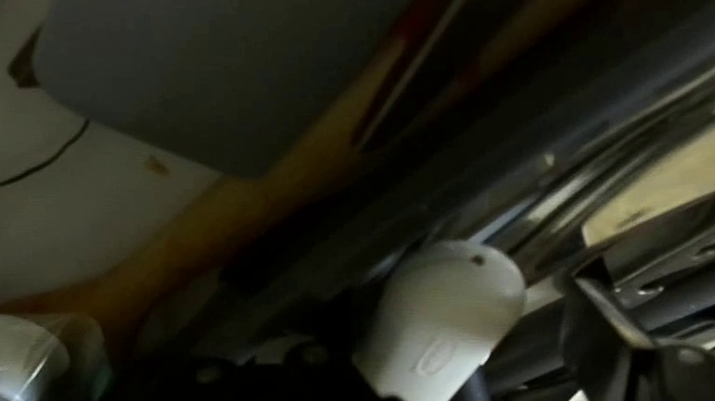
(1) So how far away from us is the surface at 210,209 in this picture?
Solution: 0.180 m
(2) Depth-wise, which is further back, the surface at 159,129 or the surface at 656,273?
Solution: the surface at 656,273
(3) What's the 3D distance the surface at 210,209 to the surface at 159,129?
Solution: 0.040 m
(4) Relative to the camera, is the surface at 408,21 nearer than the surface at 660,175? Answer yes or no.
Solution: yes
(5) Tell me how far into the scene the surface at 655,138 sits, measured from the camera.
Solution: 0.146 m
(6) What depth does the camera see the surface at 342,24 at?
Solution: 0.127 m
